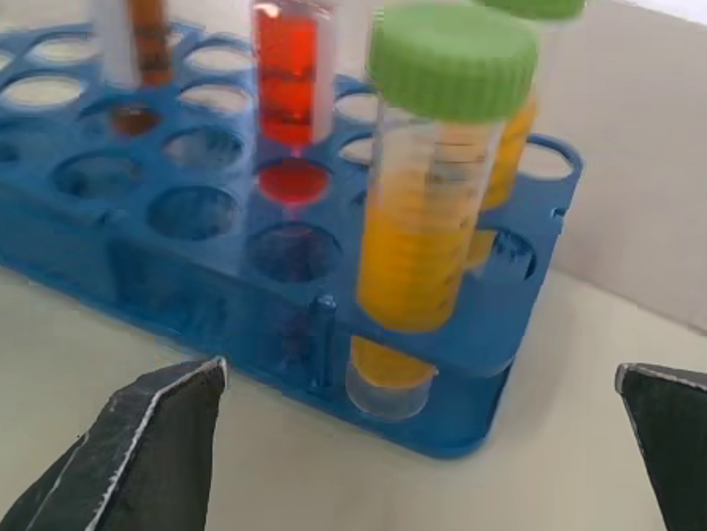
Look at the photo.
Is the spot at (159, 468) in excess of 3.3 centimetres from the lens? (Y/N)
Y.

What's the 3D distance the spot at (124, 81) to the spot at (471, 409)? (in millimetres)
About 179 millimetres.

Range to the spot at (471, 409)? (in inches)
It's 7.8 inches away.

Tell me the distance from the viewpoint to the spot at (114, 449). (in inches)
2.6 inches.

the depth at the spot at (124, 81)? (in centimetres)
24.8 centimetres or so.

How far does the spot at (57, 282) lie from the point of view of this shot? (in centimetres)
About 23.0 centimetres.

